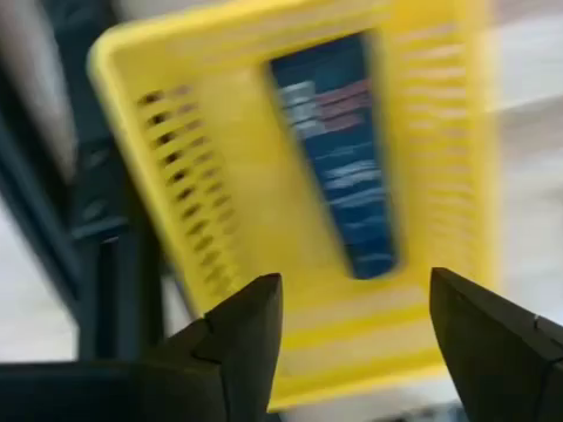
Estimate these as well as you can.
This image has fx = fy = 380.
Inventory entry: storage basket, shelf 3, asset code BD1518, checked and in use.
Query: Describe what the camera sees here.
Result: A blurry view looks down into a yellow plastic basket with slotted sides, with a long dark blue item with pale markings lying inside it. Two black gripper fingers reach in from the bottom of the picture, and a dark bar-like object stands along the left side.
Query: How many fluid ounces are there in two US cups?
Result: Two US cups hold 16 US fluid ounces.
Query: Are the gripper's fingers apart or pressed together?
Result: The gripper is open, with a wide gap between its two fingers.
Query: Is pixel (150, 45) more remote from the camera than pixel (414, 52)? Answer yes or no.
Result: no
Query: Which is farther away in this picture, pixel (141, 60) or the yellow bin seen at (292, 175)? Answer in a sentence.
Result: Of pixel (141, 60) and the yellow bin seen at (292, 175), the one with the larger depth is the yellow bin seen at (292, 175).
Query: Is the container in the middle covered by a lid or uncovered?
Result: Uncovered, open at the top
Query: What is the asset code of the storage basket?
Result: The asset code is BD1518.
